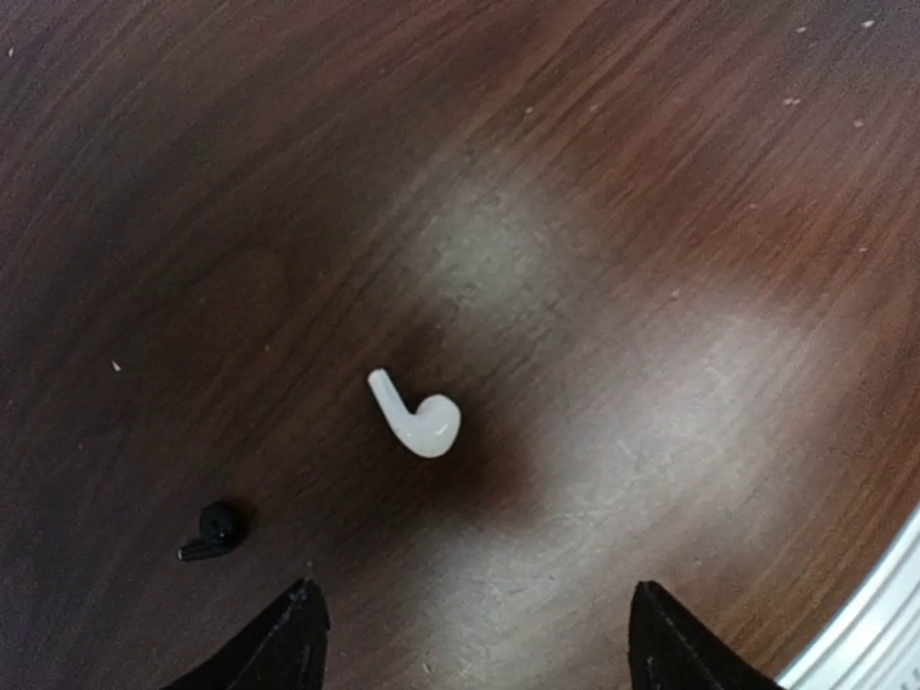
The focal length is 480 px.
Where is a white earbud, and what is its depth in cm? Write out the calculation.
Position in the image: (426, 431)
Edges: (376, 401), (455, 436)
Apparent size = sqrt((455 - 376)**2 + (436 - 401)**2) = 86 px
Physical size ~ 2.6 cm
Depth = focal length * physical size / apparent size = 480 * 2.6 / 86 = 14.5 cm
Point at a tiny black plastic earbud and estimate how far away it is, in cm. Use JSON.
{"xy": [222, 523], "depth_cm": 14.0}
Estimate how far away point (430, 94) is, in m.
0.146
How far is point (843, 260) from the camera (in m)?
0.151
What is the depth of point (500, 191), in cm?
14.8
